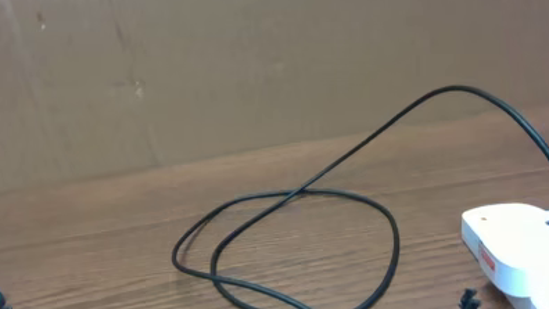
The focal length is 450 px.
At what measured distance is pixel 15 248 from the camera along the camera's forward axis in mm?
496

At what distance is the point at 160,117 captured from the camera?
0.619 metres

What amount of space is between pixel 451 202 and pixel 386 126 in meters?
0.147

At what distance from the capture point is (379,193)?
484 mm

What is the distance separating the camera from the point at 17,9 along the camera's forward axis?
1.824 feet

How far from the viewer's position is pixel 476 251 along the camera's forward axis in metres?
0.369

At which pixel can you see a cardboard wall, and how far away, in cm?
(205,33), 57.9 cm

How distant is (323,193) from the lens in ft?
1.641

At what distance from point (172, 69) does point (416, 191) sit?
1.118 feet

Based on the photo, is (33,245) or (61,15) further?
(61,15)

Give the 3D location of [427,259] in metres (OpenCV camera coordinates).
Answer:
(0.124, 0.086, 0.378)

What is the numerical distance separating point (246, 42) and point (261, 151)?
150 mm

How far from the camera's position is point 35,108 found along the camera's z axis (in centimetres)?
60.7

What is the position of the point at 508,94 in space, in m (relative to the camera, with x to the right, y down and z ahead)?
(0.305, -0.078, 0.625)

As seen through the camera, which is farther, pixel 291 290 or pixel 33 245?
pixel 33 245

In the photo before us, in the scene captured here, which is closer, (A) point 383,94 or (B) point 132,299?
(B) point 132,299

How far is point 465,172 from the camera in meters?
0.494

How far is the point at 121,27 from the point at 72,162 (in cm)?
21.5
